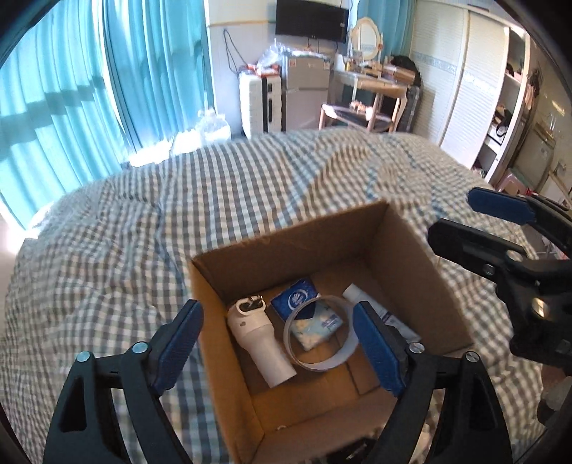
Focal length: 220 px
1. Which sits in front relative to the camera, point (214, 98) or point (406, 156)? Use a full sentence.
When point (214, 98) and point (406, 156) are compared by distance to the camera, the closer is point (406, 156).
2. Which sits in front relative to the camera, point (187, 78) or point (399, 256)? Use a full sentence.
When point (187, 78) and point (399, 256) are compared by distance to the camera, the closer is point (399, 256).
3. Which sits in front relative to the camera, point (195, 100) or point (153, 346)? Use a full sentence.
When point (195, 100) and point (153, 346) are compared by distance to the camera, the closer is point (153, 346).
4. Camera-to-point (154, 115) range in cm? Use a full sentence.
The z-distance from the camera to point (154, 115) is 156 centimeters.
